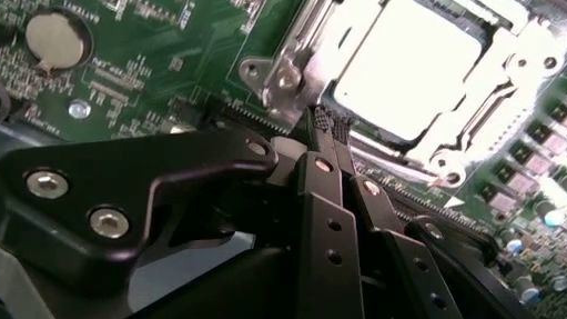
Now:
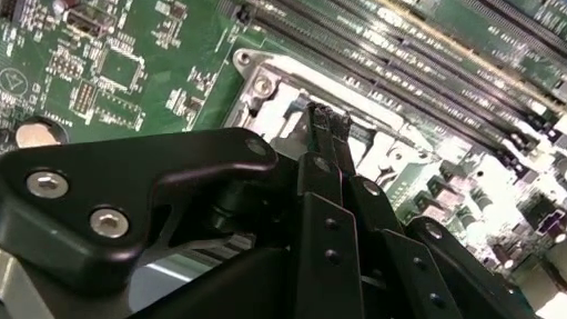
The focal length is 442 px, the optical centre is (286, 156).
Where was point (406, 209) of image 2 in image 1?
[516, 144]
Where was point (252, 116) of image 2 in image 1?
[337, 2]
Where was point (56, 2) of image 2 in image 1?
out of view
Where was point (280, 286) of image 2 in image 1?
on the gripper
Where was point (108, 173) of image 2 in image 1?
on the gripper
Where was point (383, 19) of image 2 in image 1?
out of view
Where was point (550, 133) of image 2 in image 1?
out of view
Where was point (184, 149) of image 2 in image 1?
on the gripper
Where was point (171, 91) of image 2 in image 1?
out of view
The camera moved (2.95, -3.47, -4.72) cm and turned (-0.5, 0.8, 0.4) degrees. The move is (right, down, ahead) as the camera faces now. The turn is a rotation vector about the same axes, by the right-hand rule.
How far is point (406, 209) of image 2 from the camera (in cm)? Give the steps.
Match in image 1: (516, 144)
Lens distortion: small
Without the rotation = (516, 144) rotated by (0.5, -0.8, -0.4) degrees = (508, 139)
Parallax in x = 508 - 406 = 102 px
Pixels from centre = 508 - 286 = 222 px
Depth = (focal length · move right - pixels from centre · move ahead) / parallax = (442 · 2.95 - 222 · (-4.72)) / 102 = (1303.9 - (-1047.84)) / 102 = 2351.74 / 102 = 23.1 cm
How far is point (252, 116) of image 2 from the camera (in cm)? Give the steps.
Match in image 1: (337, 2)
Lens distortion: small
Without the rotation = (337, 2) rotated by (0.5, -0.8, -0.4) degrees = (330, -2)
Parallax in y = -2 - 116 = -118 px
Pixels from centre = -2 - 156 = -158 px
Depth = (focal length · move down - pixels from centre · move ahead) / parallax = (442 · (-3.47) - (-158) · (-4.72)) / (-118) = (-1533.74 - 745.76) / (-118) = -2279.5 / (-118) = 19.3 cm
